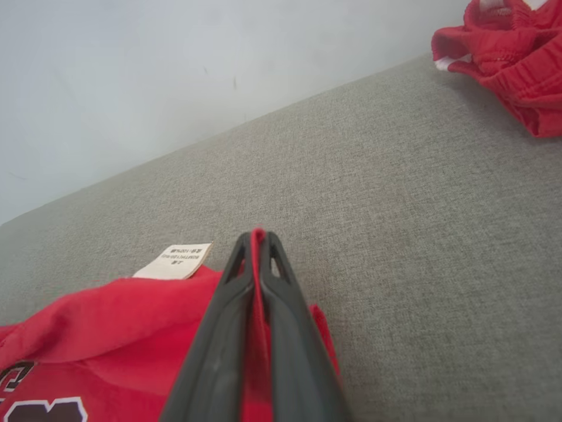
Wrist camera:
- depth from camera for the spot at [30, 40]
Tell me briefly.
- Estimated at 410 millimeters.
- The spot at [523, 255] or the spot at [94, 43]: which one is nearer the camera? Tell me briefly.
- The spot at [523, 255] is closer to the camera.
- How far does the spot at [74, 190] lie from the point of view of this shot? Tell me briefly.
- Somewhere near 611 millimeters.
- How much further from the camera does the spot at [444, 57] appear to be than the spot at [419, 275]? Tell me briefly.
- by 85 millimeters
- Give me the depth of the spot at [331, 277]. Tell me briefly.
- The spot at [331, 277] sits about 148 millimeters away.
